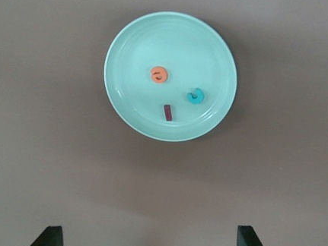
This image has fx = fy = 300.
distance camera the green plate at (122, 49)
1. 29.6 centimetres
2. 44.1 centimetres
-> 2. 44.1 centimetres
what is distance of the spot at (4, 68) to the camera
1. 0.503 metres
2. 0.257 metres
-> 1. 0.503 metres
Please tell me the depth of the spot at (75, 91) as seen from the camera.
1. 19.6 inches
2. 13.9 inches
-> 1. 19.6 inches
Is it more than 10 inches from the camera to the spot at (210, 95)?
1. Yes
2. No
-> 1. Yes
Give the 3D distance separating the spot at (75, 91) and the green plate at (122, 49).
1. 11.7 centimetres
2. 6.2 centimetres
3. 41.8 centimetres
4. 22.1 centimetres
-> 1. 11.7 centimetres
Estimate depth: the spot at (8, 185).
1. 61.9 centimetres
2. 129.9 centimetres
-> 1. 61.9 centimetres
